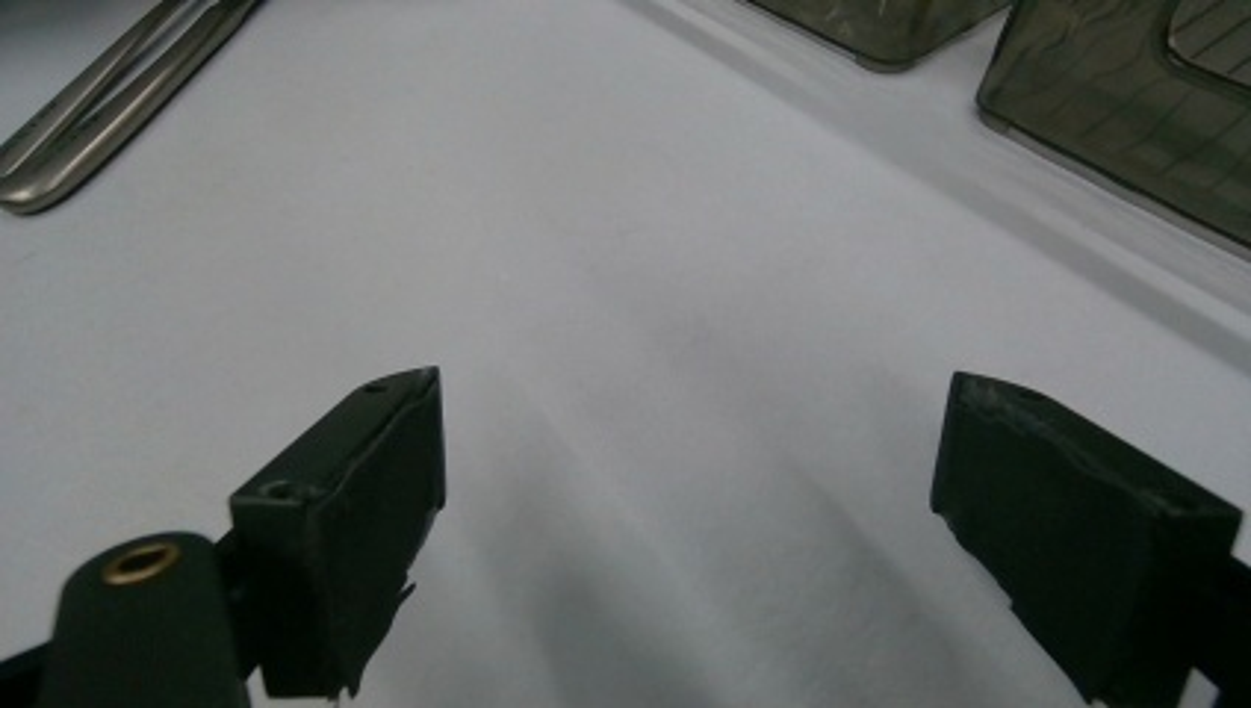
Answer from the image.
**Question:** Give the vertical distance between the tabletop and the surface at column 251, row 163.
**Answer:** It's 0.0 cm up.

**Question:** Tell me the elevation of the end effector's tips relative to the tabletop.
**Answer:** I'd estimate 1.9 cm.

